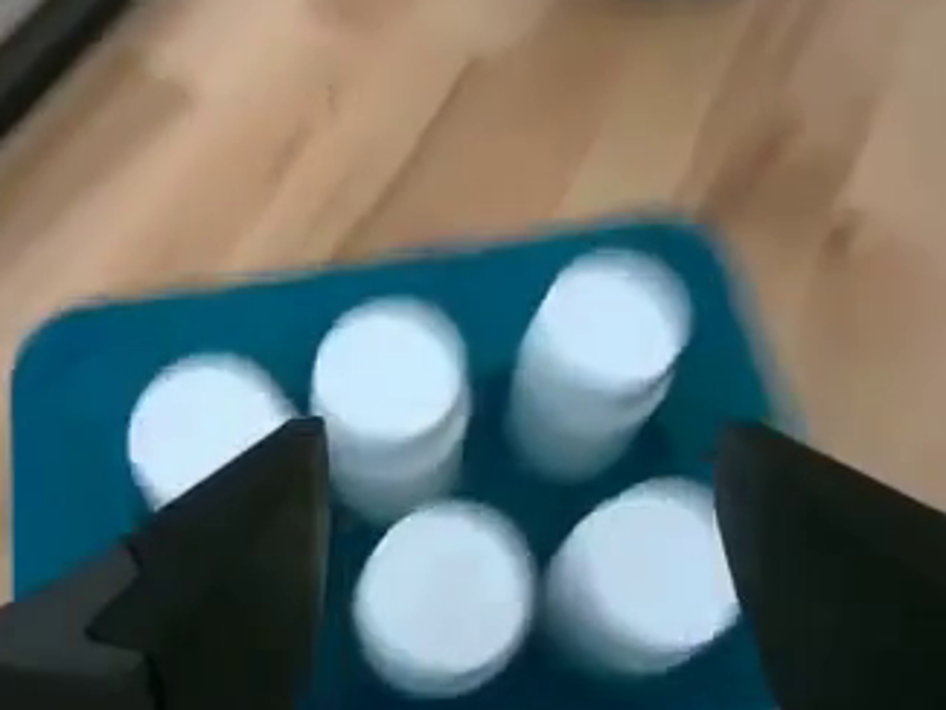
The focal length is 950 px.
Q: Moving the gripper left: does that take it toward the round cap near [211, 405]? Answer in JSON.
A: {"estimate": true}
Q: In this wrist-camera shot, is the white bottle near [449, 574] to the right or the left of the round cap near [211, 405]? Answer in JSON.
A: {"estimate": "right"}
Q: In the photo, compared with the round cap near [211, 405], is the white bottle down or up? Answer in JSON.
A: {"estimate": "down"}
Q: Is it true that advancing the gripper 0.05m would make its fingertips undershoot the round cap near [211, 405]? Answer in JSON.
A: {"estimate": true}
